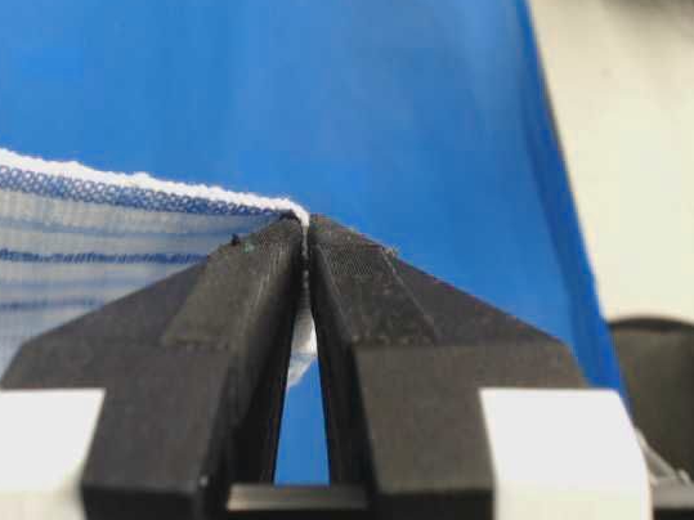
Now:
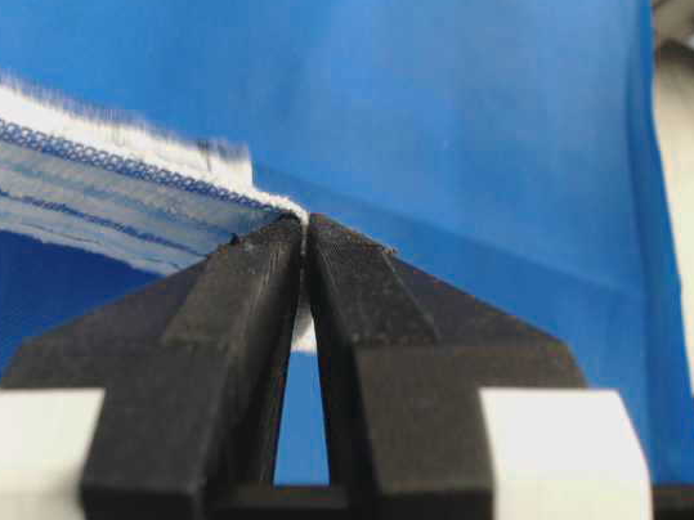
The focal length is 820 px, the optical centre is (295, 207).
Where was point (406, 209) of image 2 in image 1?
hidden
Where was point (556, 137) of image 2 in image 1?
[456, 159]
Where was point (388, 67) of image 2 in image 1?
[284, 143]
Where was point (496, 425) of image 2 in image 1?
on the gripper
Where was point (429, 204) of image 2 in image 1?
hidden
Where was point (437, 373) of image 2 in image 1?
on the gripper
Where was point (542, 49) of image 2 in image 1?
[430, 80]
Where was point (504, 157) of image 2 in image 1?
[407, 193]
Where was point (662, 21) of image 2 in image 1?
out of view
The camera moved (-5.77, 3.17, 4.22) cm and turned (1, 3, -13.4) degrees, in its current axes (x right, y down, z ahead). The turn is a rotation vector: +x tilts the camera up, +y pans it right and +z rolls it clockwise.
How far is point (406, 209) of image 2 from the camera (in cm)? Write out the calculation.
In image 1: hidden, so can't triangulate
Estimated depth ≈ 31.6 cm
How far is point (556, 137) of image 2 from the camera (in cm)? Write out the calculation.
In image 1: (456, 159)
Lens distortion: small
With the camera's turn undone = (456, 159) rotated by (-1, -3, 13.4) degrees = (417, 207)
Parallax in x = 417 - 556 = -139 px
Pixels from centre = 417 - 295 = 122 px
Depth = (focal length × move right - pixels from centre × move ahead) / parallax = (820 × (-5.77) - 122 × 4.22) / (-139) = (-4731.4 - 514.84) / (-139) = -5246.24 / (-139) = 37.7 cm
